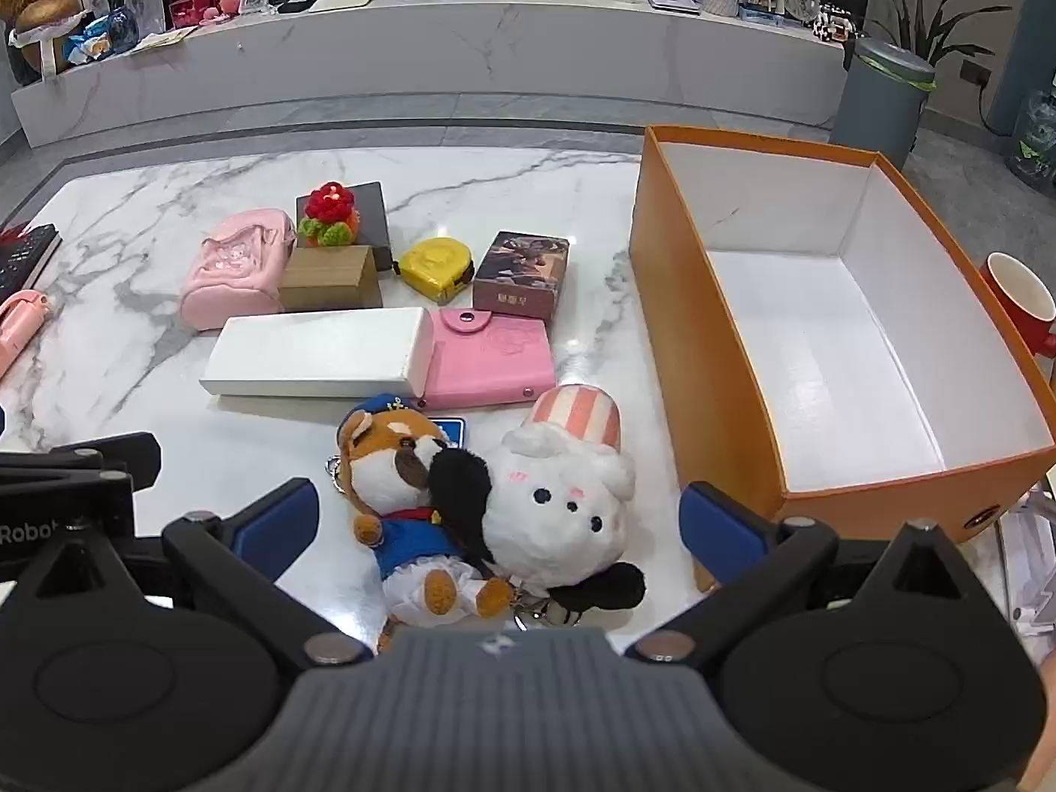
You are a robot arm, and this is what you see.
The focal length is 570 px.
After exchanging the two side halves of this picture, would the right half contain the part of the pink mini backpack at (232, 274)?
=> yes
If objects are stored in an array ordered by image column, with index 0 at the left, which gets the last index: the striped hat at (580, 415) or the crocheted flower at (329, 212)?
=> the striped hat
